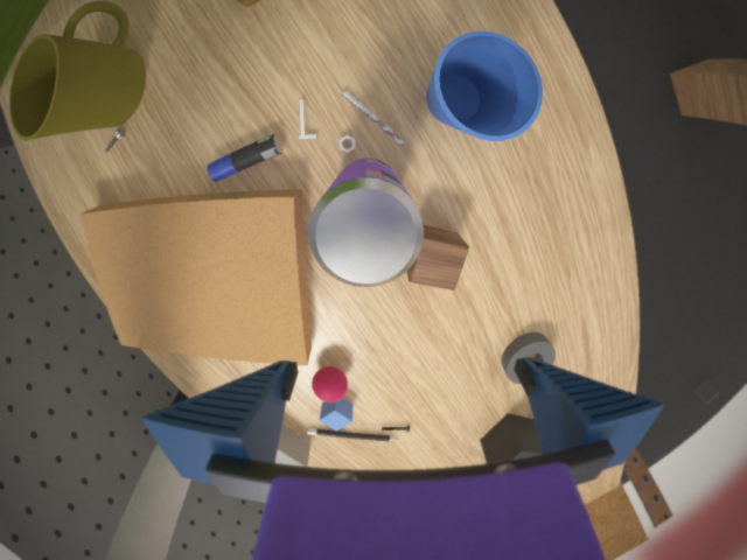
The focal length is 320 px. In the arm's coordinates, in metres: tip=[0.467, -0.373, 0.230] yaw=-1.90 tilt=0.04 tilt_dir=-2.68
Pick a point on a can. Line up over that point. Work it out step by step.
Can: at (365, 226)
Where the gripper would land: (385, 219)
Offset right in the image ≈ -0.014 m
Offset up in the image ≈ 0.033 m (as if seen from straight overhead; perspective puts the point's pixel below the landing spot)
Image right, in the arm's axes = (cos(yaw), sin(yaw)) = (cos(-1.90), sin(-1.90)) = (-0.323, -0.946)
Image up, in the arm's axes = (-sin(yaw), cos(yaw)) = (0.946, -0.323)
Move = offset right × image right + offset up × image up = -0.014 × (-0.323, -0.946) + 0.033 × (0.946, -0.323) = (0.036, 0.003) m
New position = tip + move = (0.467, -0.373) + (0.036, 0.003) = (0.503, -0.370) m
Length of the move = √(0.036² + 0.003²) = 0.036 m
Already lined up (within 0.02 m)? 0.036 ≥ 0.02, so no
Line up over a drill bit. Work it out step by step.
Drill bit: at (370, 116)
Where the gripper would land: (385, 219)
Offset right in the image ≈ -0.011 m
Offset up in the image ≈ 0.089 m
Image right, in the arm's axes = (cos(yaw), sin(yaw)) = (cos(-1.90), sin(-1.90)) = (-0.323, -0.946)
Image up, in the arm's axes = (-sin(yaw), cos(yaw)) = (0.946, -0.323)
Move = offset right × image right + offset up × image up = -0.011 × (-0.323, -0.946) + 0.089 × (0.946, -0.323) = (0.088, -0.018) m
New position = tip + move = (0.467, -0.373) + (0.088, -0.018) = (0.555, -0.391) m
Length of the move = √(0.088² + (-0.018)²) = 0.090 m
Already lined up (within 0.02 m)? 0.090 ≥ 0.02, so no
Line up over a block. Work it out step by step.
Block: at (439, 259)
Where the gripper would land: (385, 219)
Offset right in the image ≈ 0.041 m
Offset up in the image ≈ -0.022 m
Image right, in the arm's axes = (cos(yaw), sin(yaw)) = (cos(-1.90), sin(-1.90)) = (-0.323, -0.946)
Image up, in the arm's axes = (-sin(yaw), cos(yaw)) = (0.946, -0.323)
Move = offset right × image right + offset up × image up = 0.041 × (-0.323, -0.946) + (-0.022) × (0.946, -0.323) = (-0.034, -0.032) m
New position = tip + move = (0.467, -0.373) + (-0.034, -0.032) = (0.433, -0.405) m
Length of the move = √((-0.034)² + (-0.032)²) = 0.047 m
Already lined up (within 0.02 m)? 0.047 ≥ 0.02, so no
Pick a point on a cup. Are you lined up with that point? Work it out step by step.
Cup: at (486, 86)
Where the gripper would land: (385, 219)
Offset right in the image ≈ 0.079 m
Offset up in the image ≈ 0.117 m
Image right, in the arm's axes = (cos(yaw), sin(yaw)) = (cos(-1.90), sin(-1.90)) = (-0.323, -0.946)
Image up, in the arm's axes = (-sin(yaw), cos(yaw)) = (0.946, -0.323)
Move = offset right × image right + offset up × image up = 0.079 × (-0.323, -0.946) + 0.117 × (0.946, -0.323) = (0.085, -0.113) m
New position = tip + move = (0.467, -0.373) + (0.085, -0.113) = (0.552, -0.486) m
Length of the move = √(0.085² + (-0.113)²) = 0.141 m
Lined up (within 0.02 m)? 0.141 ≥ 0.02, so no
